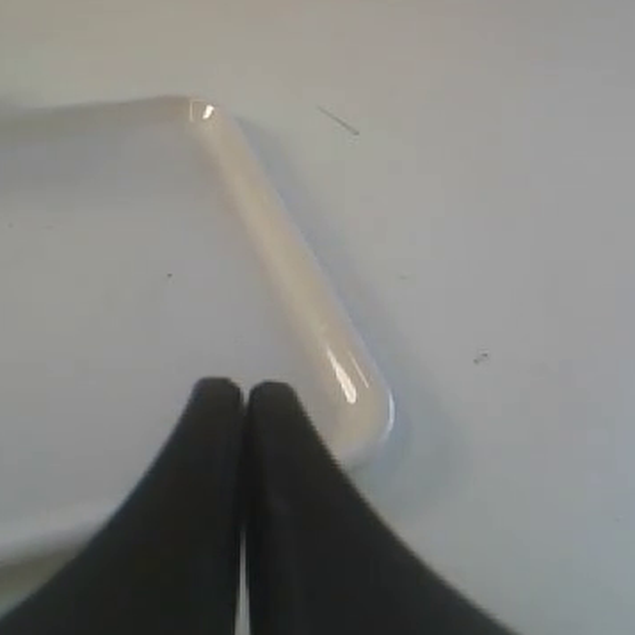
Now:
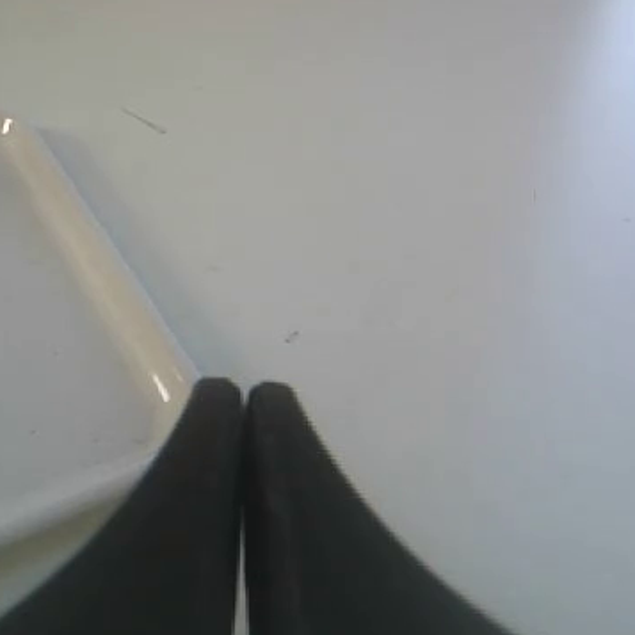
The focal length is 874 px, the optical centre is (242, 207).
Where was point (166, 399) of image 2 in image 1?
[351, 400]
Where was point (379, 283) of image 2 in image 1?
[577, 315]
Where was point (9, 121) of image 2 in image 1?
[211, 108]
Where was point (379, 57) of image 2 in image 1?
[587, 77]
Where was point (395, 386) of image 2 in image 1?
[590, 425]
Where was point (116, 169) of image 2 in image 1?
[308, 166]
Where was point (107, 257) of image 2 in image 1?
[297, 251]
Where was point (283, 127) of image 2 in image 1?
[480, 140]
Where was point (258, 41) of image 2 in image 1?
[457, 50]
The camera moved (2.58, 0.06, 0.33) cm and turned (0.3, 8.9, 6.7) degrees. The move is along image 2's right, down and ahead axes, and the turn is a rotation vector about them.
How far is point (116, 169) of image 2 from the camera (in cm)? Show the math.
Match in image 1: (308, 166)
Lens distortion: small
With the camera's turn undone = (308, 166) rotated by (-0.3, -8.9, -6.7) degrees = (167, 171)
Disparity in x = 167 - 116 = 51 px
Pixels from centre = 167 - 242 = -75 px
Depth = (focal length * move right - pixels from centre * move ahead) / disparity = (874 * 2.58 - (-75) * 0.33) / 51 = (2254.92 - (-24.75)) / 51 = 2279.67 / 51 = 44.7 cm
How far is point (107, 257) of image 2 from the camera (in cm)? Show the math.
Match in image 1: (297, 251)
Lens distortion: small
With the camera's turn undone = (297, 251) rotated by (-0.3, -8.9, -6.7) degrees = (166, 257)
Disparity in x = 166 - 107 = 59 px
Pixels from centre = 166 - 242 = -76 px
Depth = (focal length * move right - pixels from centre * move ahead) / disparity = (874 * 2.58 - (-76) * 0.33) / 59 = (2254.92 - (-25.08)) / 59 = 2280 / 59 = 38.6 cm
